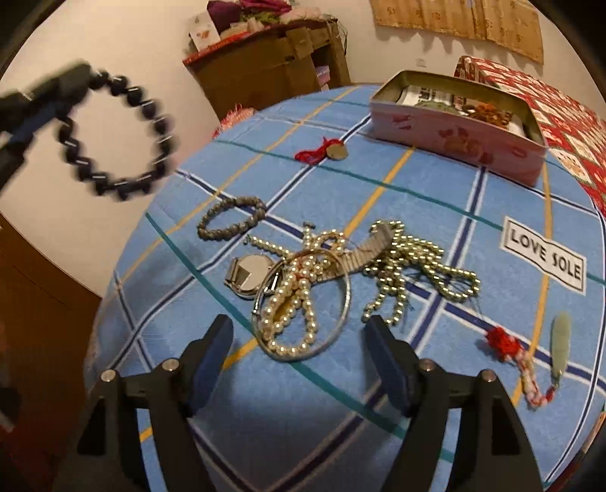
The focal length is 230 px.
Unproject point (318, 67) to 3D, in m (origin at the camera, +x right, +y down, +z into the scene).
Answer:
(0.162, -1.351, 1.221)

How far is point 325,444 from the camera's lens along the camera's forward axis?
0.087 meters

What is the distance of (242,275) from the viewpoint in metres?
0.166

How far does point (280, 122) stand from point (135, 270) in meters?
0.276

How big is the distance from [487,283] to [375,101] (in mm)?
201

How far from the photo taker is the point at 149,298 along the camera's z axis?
6.92 inches

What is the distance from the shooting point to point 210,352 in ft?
0.284

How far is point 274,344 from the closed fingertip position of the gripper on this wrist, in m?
0.020

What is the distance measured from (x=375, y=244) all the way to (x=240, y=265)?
0.098m

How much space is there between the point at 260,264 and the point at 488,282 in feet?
0.524

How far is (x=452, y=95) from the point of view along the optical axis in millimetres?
216

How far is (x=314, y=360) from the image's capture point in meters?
0.121

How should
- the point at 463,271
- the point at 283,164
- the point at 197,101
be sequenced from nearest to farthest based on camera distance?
1. the point at 463,271
2. the point at 283,164
3. the point at 197,101

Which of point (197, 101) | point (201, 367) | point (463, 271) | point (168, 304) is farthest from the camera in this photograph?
point (197, 101)

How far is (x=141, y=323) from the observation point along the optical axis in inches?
6.36

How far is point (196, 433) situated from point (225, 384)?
0.134 feet

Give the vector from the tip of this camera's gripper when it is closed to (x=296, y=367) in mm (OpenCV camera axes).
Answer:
(-1, 25, -9)

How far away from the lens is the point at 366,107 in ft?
0.889

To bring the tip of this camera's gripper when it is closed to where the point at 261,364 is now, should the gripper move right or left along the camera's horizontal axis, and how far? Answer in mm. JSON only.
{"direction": "left", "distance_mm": 21}

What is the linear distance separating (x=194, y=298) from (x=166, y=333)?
0.121ft

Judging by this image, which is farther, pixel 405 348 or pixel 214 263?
pixel 214 263

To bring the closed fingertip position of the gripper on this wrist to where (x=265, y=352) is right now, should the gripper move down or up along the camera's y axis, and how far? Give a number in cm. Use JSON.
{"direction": "down", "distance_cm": 2.0}

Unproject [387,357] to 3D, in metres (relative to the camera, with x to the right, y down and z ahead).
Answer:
(0.037, 0.040, 0.083)

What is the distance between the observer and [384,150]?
211mm

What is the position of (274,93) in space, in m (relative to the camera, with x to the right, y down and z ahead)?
(-0.108, -0.849, 0.971)

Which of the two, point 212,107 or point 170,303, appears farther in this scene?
point 212,107

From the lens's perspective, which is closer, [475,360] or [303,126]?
[475,360]
